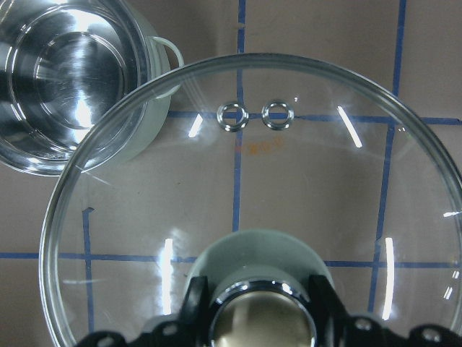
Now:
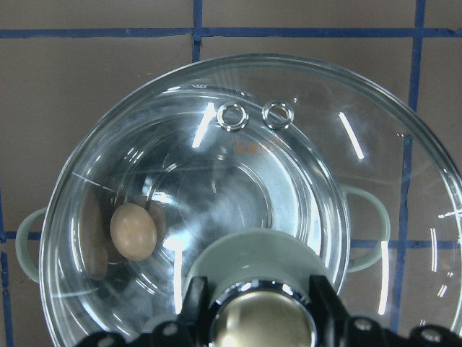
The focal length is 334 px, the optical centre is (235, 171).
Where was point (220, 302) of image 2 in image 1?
moved
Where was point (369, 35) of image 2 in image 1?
out of view
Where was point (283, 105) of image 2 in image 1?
moved
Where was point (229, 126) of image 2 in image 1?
moved
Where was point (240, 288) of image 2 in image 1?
moved
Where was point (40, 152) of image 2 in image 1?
out of view
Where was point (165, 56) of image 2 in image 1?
out of view
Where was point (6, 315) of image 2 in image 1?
out of view
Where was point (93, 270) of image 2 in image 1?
out of view
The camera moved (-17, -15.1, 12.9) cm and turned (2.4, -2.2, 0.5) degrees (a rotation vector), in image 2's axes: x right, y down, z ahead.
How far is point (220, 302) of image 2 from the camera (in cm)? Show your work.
Match in image 1: it moved, so can't triangulate
Depth by eye ≈ 12.9 cm
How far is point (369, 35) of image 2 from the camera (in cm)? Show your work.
Match in image 1: out of view, so can't triangulate
Depth by eye ≈ 36.2 cm
